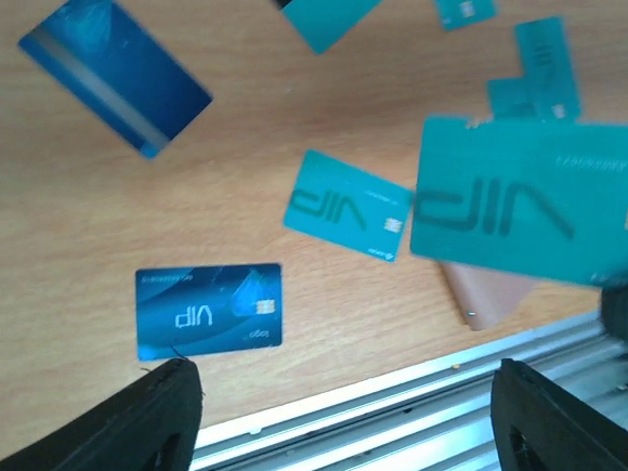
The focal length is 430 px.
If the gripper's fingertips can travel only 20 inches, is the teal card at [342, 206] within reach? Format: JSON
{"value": true}
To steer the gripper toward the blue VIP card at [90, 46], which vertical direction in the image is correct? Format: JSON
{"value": "up"}
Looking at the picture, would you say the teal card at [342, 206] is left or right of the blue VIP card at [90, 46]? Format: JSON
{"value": "right"}
